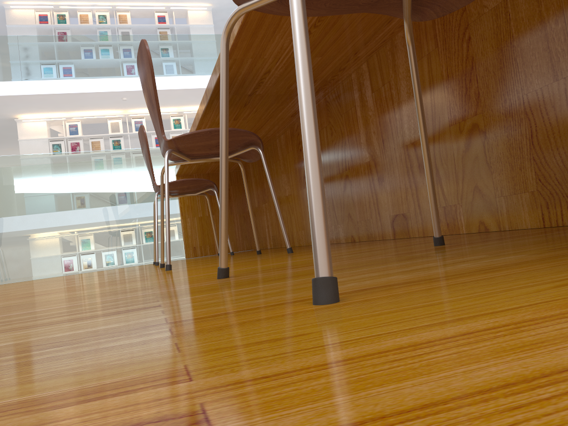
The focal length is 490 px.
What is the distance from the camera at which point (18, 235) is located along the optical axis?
296 cm

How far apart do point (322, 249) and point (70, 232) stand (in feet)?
10.1

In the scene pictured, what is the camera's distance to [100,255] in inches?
123

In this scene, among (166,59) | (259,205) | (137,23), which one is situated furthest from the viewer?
(137,23)

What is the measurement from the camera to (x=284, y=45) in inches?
51.9

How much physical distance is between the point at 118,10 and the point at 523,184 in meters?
9.76

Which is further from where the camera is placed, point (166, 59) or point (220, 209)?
point (166, 59)

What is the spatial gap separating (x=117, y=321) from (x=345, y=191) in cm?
148

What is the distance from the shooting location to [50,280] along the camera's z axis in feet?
6.75

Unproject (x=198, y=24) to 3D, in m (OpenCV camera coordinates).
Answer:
(-1.66, -3.66, 9.57)

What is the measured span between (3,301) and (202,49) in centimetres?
820

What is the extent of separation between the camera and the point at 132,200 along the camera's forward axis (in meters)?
3.21

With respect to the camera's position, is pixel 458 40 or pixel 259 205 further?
pixel 259 205

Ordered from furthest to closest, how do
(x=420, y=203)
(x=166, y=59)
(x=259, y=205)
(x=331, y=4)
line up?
(x=166, y=59) → (x=259, y=205) → (x=420, y=203) → (x=331, y=4)

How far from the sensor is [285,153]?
2415 mm

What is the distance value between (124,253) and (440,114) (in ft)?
8.10

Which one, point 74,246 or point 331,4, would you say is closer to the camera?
point 331,4

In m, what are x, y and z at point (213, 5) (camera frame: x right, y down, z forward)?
(-1.37, -4.07, 9.63)

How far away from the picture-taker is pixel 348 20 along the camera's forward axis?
47.7 inches

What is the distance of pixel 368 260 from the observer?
674 mm

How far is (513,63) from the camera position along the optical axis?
0.96 meters

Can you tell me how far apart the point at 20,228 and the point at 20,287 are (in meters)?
1.51

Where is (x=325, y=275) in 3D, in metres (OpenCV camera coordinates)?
(0.03, 0.04, 0.31)
